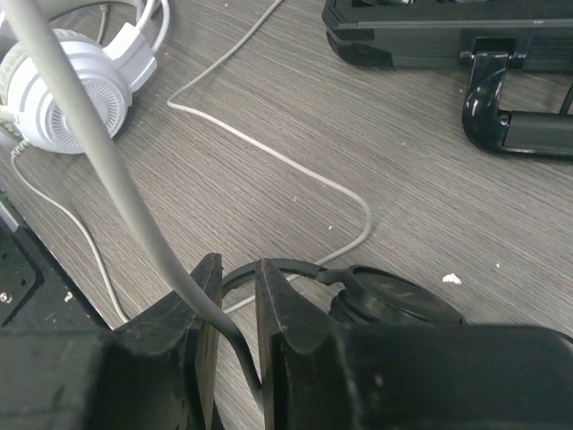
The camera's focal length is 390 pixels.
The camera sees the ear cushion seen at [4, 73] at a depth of 29.2 cm.
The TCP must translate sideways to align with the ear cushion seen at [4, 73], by 17.9 cm to the left.
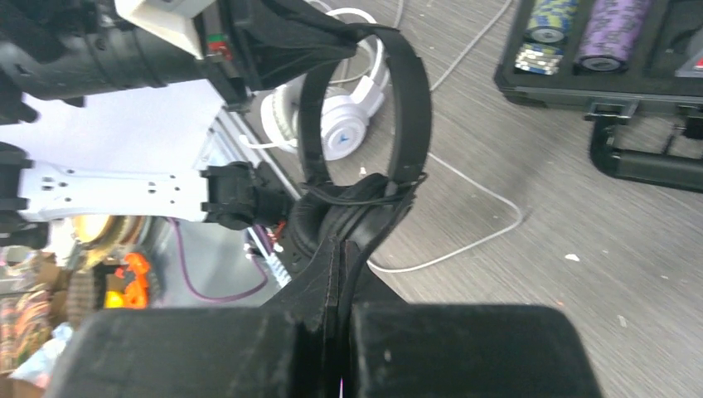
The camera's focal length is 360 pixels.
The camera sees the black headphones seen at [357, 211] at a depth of 23.1 cm.
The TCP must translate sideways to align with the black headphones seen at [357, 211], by 1.0 cm to the right.
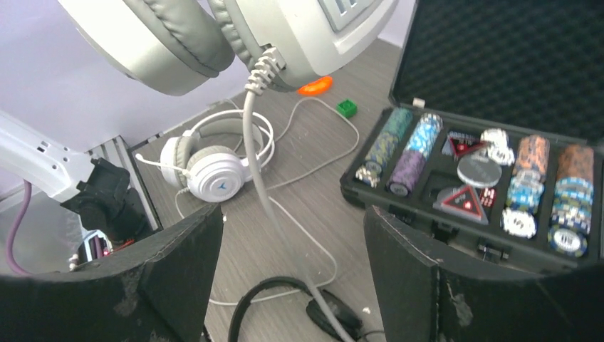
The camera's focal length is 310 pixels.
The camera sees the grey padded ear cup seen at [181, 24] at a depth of 12.3 cm.
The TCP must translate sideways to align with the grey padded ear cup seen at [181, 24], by 4.4 cm to the left.
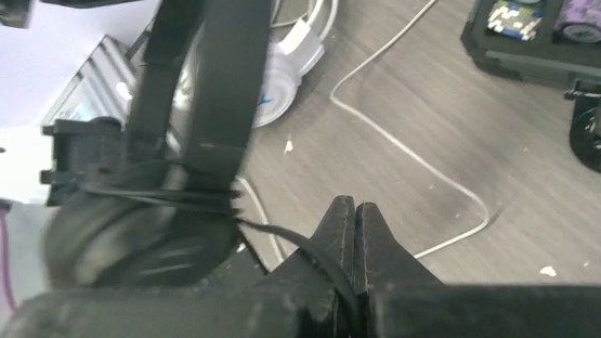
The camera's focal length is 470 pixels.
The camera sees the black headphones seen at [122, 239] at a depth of 16.6 cm.
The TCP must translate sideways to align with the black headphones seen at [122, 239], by 8.3 cm to the left.
